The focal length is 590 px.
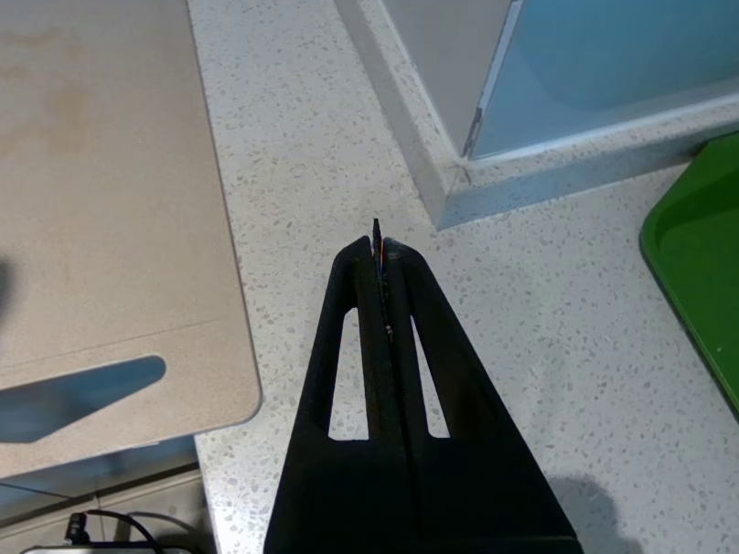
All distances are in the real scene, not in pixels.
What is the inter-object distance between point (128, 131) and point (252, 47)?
0.375ft

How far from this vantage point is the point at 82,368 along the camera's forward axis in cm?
30.7

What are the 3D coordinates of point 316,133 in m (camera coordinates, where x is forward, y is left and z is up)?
(0.394, 0.036, 0.097)

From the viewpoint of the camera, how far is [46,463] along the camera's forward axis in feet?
0.954

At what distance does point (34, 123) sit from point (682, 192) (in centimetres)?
42.2

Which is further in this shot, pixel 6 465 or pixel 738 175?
pixel 738 175

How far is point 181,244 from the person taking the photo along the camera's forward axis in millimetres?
347

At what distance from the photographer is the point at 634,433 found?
1.057ft

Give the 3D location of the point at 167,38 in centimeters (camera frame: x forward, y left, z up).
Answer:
(42.2, 15.0, 17.7)

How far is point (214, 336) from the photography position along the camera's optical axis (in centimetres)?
32.5

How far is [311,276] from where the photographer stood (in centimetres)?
34.7

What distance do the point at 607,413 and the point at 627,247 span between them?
0.108 m

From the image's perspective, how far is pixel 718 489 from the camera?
313 mm

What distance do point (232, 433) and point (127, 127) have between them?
0.714 ft

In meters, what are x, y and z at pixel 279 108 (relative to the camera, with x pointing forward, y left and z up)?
(0.402, 0.063, 0.117)

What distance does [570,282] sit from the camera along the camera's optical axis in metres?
0.359

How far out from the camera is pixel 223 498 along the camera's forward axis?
29.2cm

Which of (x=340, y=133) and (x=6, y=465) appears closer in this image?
(x=6, y=465)

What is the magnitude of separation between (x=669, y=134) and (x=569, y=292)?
4.45 inches

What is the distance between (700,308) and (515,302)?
0.353ft

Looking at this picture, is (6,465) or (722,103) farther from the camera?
(722,103)
